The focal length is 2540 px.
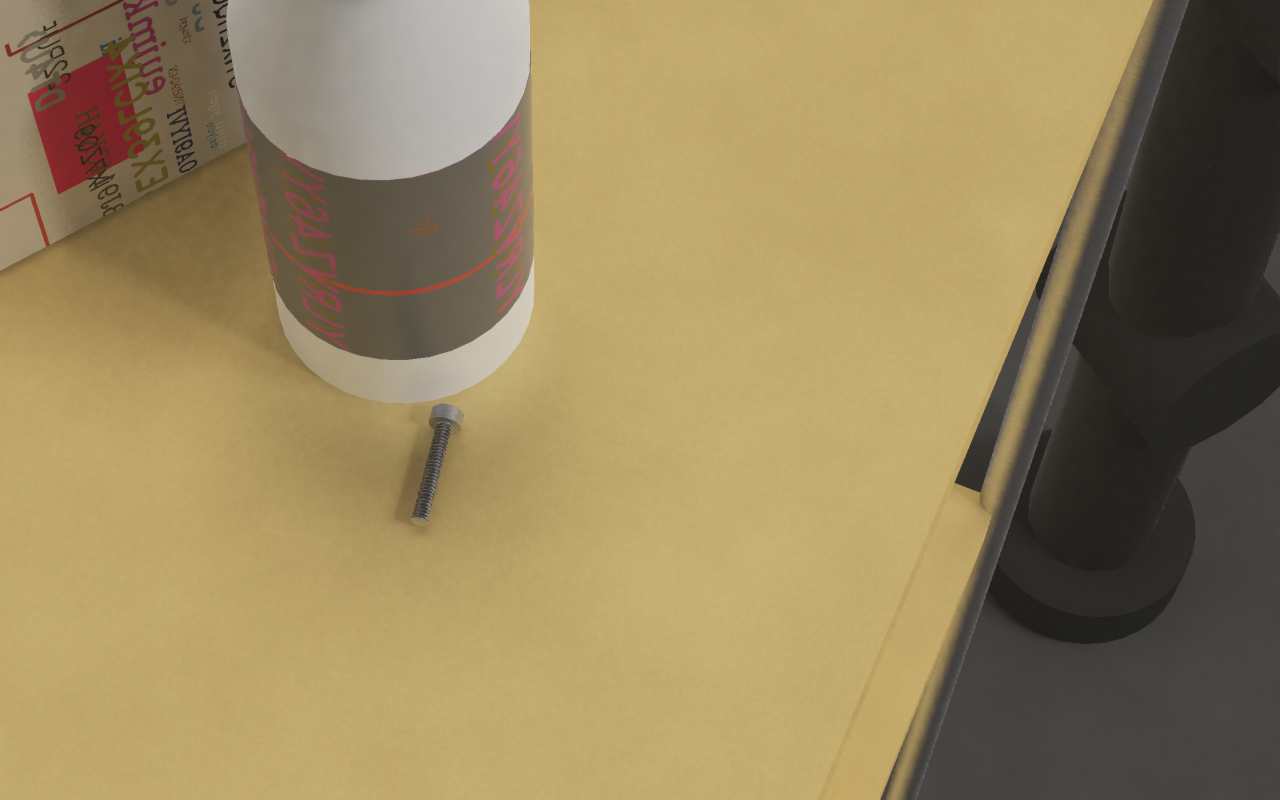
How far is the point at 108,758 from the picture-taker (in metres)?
0.408

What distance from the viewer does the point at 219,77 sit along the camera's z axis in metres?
0.447

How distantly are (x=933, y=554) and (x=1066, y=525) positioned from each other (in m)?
0.288

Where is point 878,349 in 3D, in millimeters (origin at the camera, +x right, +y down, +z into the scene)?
(42, -9, 450)

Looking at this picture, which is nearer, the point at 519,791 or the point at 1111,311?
the point at 519,791

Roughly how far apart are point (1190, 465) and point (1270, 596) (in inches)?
2.70

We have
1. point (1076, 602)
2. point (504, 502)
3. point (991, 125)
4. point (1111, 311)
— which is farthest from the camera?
point (1076, 602)

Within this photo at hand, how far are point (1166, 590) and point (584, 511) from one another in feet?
2.155

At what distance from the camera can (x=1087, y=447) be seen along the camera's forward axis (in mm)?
971

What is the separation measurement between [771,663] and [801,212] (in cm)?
9.0

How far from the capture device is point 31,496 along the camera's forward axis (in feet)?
1.413

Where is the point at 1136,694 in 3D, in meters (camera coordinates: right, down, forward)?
(0.207, 0.123, 1.057)

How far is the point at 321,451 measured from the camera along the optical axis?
43.7cm

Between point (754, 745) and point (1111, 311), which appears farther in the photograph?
point (1111, 311)

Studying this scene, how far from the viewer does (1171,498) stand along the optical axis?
1.063 m

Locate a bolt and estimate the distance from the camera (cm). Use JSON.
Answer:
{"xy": [444, 428], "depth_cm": 43.5}

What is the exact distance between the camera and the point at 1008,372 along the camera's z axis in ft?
3.715

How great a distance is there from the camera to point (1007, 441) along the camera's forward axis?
0.718 m
